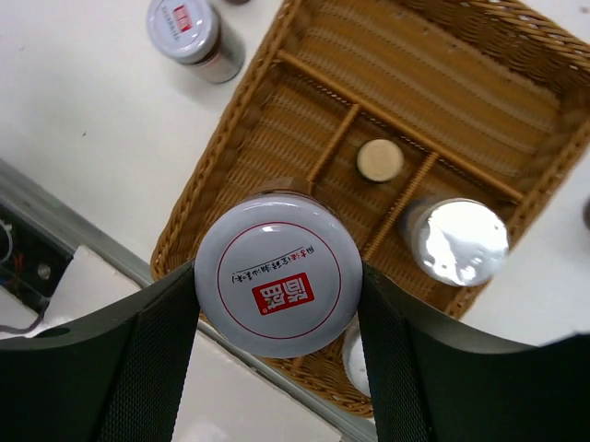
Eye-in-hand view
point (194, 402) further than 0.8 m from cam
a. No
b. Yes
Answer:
a
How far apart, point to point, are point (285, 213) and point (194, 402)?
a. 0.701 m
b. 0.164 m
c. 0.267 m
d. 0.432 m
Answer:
d
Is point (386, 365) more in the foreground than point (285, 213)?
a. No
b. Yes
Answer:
b
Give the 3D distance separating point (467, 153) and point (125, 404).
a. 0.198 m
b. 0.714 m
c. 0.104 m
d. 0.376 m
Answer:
d
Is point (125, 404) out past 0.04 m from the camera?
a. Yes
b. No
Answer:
a
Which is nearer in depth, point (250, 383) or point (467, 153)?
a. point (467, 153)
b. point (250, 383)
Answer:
a
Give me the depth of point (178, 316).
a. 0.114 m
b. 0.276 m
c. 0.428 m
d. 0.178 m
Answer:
a
